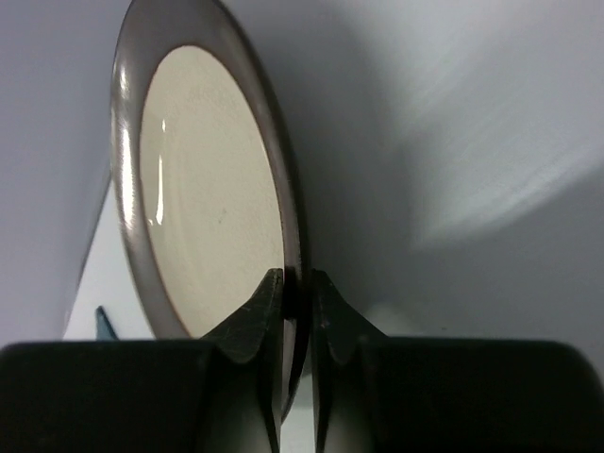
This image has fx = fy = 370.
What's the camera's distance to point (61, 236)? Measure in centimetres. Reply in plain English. In this image, the depth of point (61, 236) is roughly 52.8 cm.
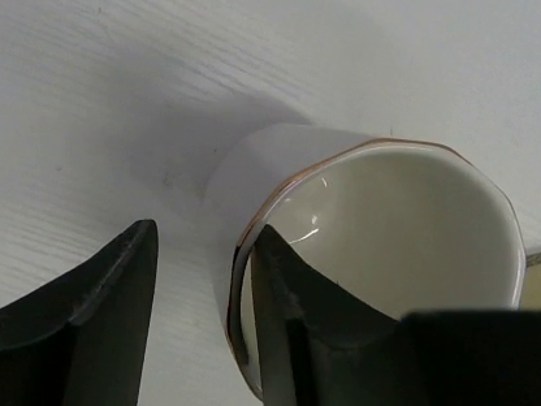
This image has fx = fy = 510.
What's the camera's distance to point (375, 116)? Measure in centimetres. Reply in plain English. In this image, the depth of point (375, 116) is roughly 24.5 cm.
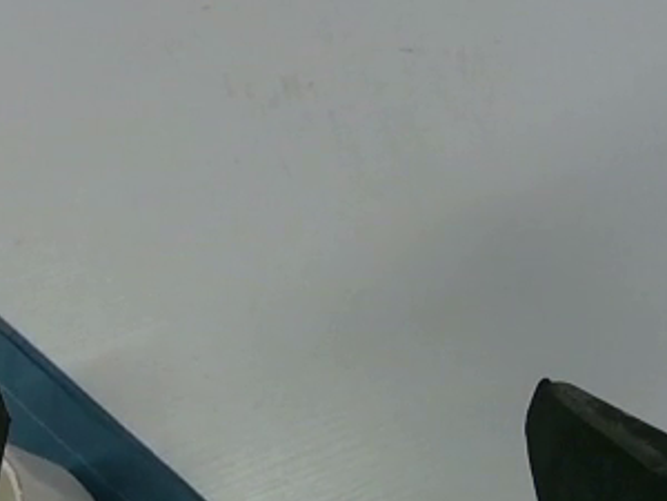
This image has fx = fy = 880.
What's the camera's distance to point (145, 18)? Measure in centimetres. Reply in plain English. In this image, the depth of point (145, 18) is roughly 50.5 cm.
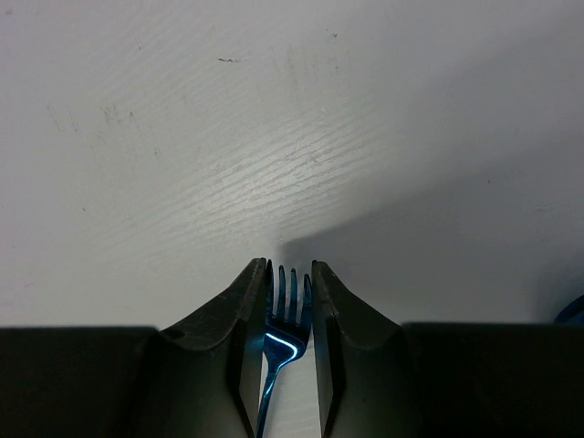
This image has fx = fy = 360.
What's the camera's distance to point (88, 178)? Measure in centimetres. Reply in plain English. In this image, the depth of point (88, 178) is roughly 18.2 cm.
